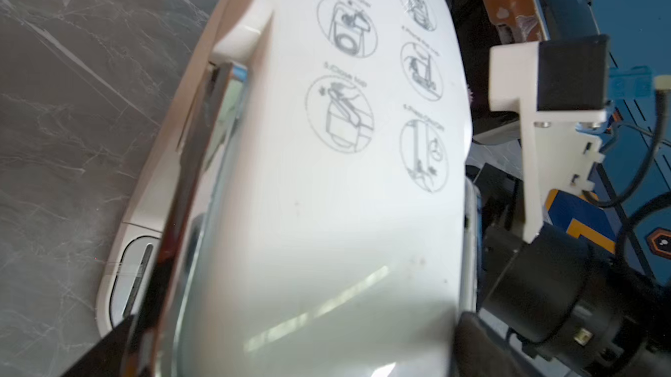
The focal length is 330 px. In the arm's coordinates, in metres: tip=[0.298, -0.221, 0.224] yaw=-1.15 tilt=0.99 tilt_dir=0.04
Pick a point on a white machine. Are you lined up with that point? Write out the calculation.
White machine: at (294, 225)
Going straight down, the gripper lands at: (302, 330)
Offset right in the image ≈ -0.018 m
Offset up in the image ≈ 0.021 m
Image right, in the arm's axes = (cos(yaw), sin(yaw)) = (cos(-1.15), sin(-1.15)) = (0.408, -0.913)
Image up, in the arm's axes = (-sin(yaw), cos(yaw)) = (0.913, 0.408)
Move = offset right * image right + offset up * image up = -0.018 * (0.408, -0.913) + 0.021 * (0.913, 0.408) = (0.012, 0.025) m
Goal = tip + move = (0.298, -0.221) + (0.012, 0.025) = (0.310, -0.196) m
Distance to move = sqrt(0.012^2 + 0.025^2) = 0.028 m
Lined up (within 0.02 m)? 0.028 >= 0.02, so no
